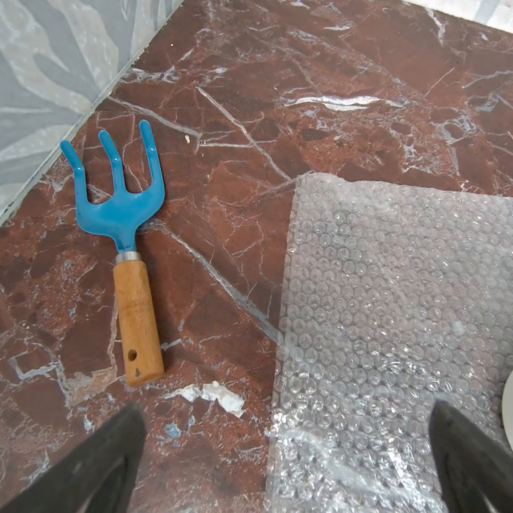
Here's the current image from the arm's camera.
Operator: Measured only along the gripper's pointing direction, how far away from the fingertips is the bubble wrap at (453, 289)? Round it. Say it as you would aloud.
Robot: Five inches.
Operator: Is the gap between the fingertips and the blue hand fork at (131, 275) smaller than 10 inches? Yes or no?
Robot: Yes.
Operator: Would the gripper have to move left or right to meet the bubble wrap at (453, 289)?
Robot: Right.
